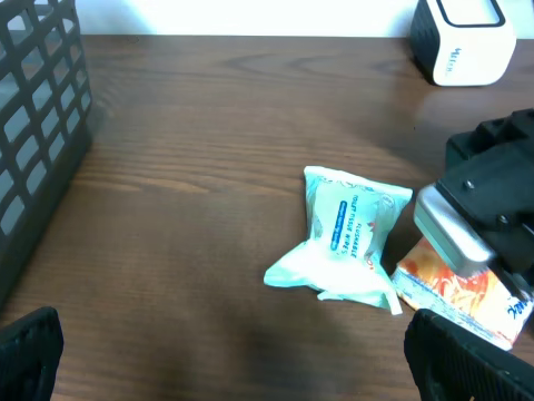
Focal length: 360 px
The distance from the camera to the packet at (x=355, y=205) is 10 inches.
Taken left-right from the claw, the packet at (x=355, y=205) is located 3 inches right.
